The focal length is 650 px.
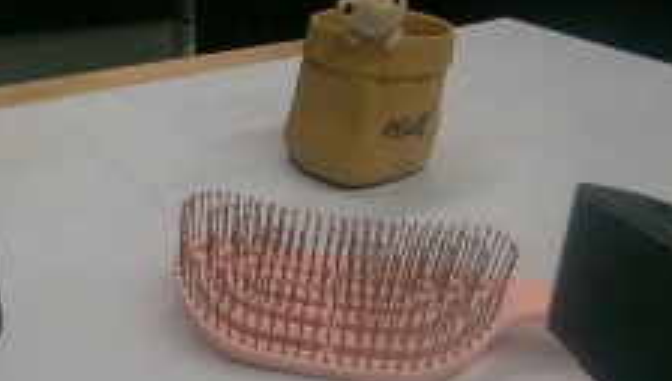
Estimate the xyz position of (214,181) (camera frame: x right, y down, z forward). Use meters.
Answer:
(-0.065, -0.005, 0.341)

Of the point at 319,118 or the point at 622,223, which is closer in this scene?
the point at 622,223

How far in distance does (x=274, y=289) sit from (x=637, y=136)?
0.336 m

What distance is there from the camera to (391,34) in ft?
1.049

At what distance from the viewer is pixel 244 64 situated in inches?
21.62

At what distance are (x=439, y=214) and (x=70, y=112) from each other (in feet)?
0.789

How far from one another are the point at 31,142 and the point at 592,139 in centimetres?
35.5

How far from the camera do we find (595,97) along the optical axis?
0.546 m

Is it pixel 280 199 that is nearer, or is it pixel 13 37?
pixel 280 199

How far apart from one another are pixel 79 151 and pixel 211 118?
9.4cm

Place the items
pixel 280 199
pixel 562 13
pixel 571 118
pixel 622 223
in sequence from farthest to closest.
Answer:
pixel 562 13, pixel 571 118, pixel 280 199, pixel 622 223

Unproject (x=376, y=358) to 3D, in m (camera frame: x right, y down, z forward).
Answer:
(0.013, 0.057, 0.219)

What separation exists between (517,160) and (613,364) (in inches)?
12.99

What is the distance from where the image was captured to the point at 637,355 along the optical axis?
3.49 inches

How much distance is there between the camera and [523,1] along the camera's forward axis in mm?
1021

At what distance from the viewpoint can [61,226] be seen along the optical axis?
283mm

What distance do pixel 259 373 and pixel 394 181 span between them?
0.173 metres

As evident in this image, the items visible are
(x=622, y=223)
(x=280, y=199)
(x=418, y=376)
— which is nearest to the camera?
(x=622, y=223)

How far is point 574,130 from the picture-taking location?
47.1cm

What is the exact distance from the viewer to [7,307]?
227 millimetres

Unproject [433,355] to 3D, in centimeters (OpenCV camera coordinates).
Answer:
(3.2, 5.6, 22.1)

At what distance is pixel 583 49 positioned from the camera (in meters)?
0.683

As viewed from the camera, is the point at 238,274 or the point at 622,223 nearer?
the point at 622,223
